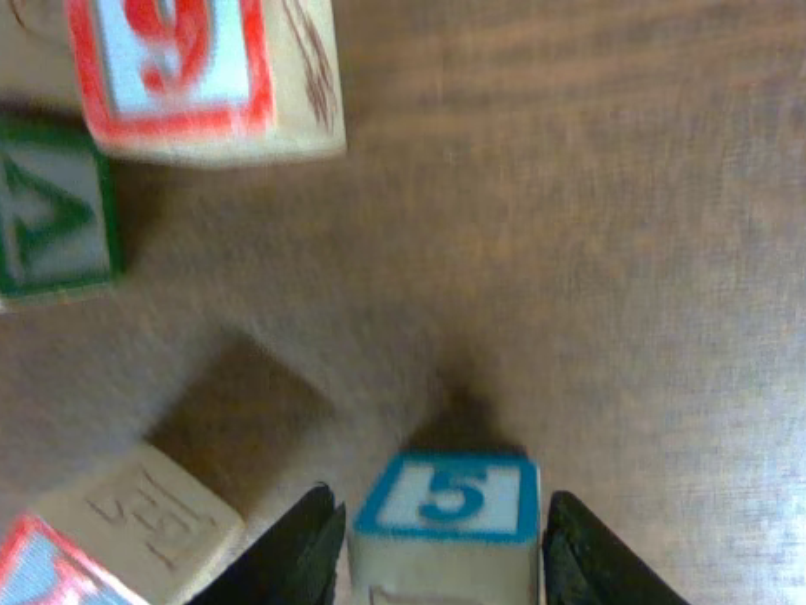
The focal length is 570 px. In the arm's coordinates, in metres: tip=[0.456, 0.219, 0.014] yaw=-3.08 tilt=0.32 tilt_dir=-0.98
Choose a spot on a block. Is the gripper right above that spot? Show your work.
Block: pixel (445, 539)
Where the gripper would land: (436, 517)
Error right in the picture ≈ 0.003 m
Error up in the picture ≈ 0.004 m
Picture right, in the arm's axes = (cos(yaw), sin(yaw)) = (cos(-3.08), sin(-3.08)) = (-0.998, -0.062)
Picture up, in the arm's axes = (-sin(yaw), cos(yaw)) = (0.062, -0.998)
Move = error right × picture right + error up × picture up = 0.003 × (-0.998, -0.062) + 0.004 × (0.062, -0.998) = (-0.003, -0.004) m
New position = tip + move = (0.456, 0.219) + (-0.003, -0.004) = (0.453, 0.215) m
Length of the move = √((-0.003)² + (-0.004)²) = 0.005 m
Lined up (within 0.02 m)? 0.005 < 0.02, so yes
